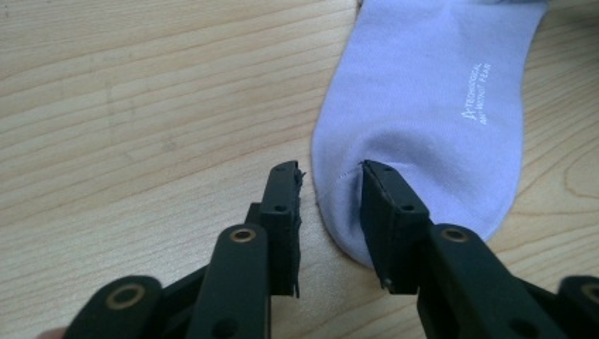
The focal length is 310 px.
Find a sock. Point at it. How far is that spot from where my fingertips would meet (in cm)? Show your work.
Where the fingertips would meet: pixel (327, 175), depth ≈ 11.2 cm
Sock: pixel (421, 113), depth ≈ 11.4 cm
Forward = object depth − fingertip depth = 11.4 − 11.2 = 0.2 cm
Right of the fingertips ≈ 3.6 cm
Down from the fingertips ≈ -2.3 cm
Total distance = √(forward² + right² + down²) = √(0.2² + 3.6² + (-2.3)²) = 4.3 cm
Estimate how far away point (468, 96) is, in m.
0.121
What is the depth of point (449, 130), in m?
0.106
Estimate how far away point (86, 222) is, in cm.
10.8
